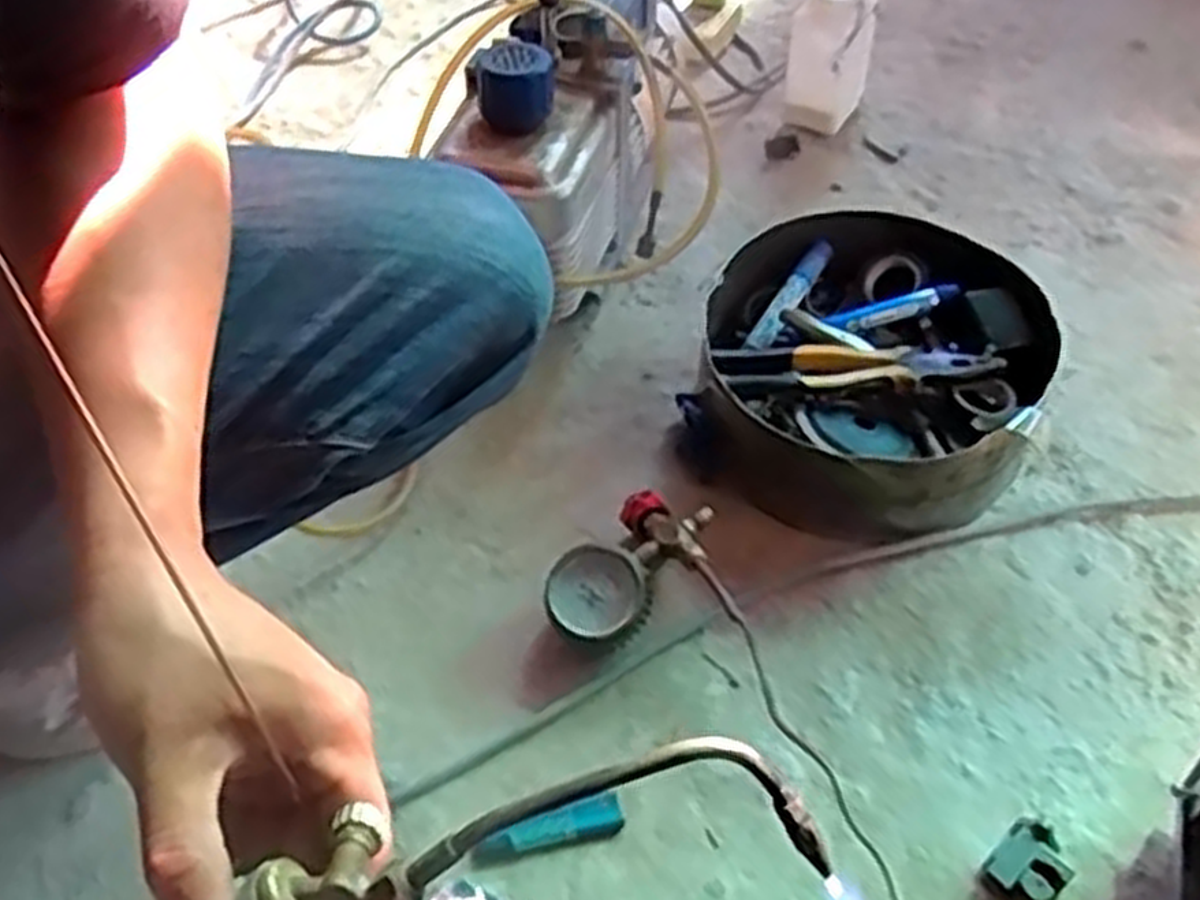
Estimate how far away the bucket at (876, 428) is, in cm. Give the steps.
Edge pixels: (699, 366), (1061, 366)
Real size ≈ 26.4 cm
Size in pixels = 1061 − 699 = 362 px
Focal length ≈ 1080 px
Depth = focal length × real size / size in pixels = 1080 × 26.4 / 362 = 78.8 cm
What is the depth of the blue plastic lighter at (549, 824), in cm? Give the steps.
Edge pixels: (474, 855), (623, 809)
Real size ≈ 8.9 cm
Size in pixels = √((623 − 474)² + (855 − 809)²) = 156 px
Depth = focal length × real size / size in pixels = 1080 × 8.9 / 156 = 61.6 cm
